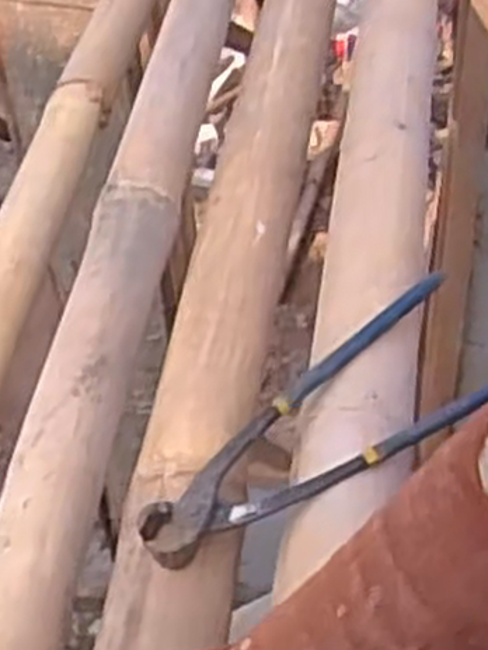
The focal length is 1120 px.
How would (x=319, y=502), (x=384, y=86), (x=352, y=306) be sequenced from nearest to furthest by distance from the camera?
(x=319, y=502) → (x=352, y=306) → (x=384, y=86)

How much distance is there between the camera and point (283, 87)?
0.839 meters

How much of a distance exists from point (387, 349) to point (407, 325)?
0.068 ft

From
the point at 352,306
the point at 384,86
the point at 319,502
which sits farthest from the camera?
the point at 384,86

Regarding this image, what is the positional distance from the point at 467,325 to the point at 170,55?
3.448ft

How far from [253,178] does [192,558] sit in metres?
0.298

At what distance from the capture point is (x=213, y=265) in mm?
715

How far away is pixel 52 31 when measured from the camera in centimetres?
142.0

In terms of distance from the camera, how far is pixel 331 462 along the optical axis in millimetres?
584

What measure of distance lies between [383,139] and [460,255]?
0.955m

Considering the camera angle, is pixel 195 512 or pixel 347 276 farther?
pixel 347 276

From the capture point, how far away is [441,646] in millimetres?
406

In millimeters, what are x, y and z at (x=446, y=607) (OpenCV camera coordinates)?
(71, 98, 398)

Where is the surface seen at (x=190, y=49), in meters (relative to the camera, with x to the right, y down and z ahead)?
(-0.042, -0.214, 0.858)

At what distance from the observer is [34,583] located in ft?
1.875

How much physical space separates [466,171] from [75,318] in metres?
0.999

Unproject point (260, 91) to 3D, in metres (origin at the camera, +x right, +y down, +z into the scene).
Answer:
(0.012, -0.176, 0.834)

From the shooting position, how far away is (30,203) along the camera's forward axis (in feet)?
2.558

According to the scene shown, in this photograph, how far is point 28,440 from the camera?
624mm

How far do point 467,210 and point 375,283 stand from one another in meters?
0.990

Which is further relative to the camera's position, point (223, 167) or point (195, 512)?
point (223, 167)

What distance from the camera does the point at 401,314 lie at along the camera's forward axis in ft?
2.079
